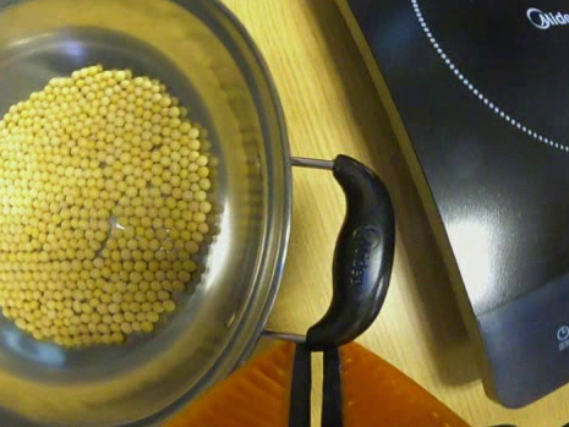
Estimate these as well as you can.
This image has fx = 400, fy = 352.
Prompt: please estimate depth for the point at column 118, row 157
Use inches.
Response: Close to 8.5 in.

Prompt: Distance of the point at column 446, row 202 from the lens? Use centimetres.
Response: Its depth is about 16.4 cm.

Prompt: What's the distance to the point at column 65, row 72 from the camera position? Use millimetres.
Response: Depth: 217 mm.

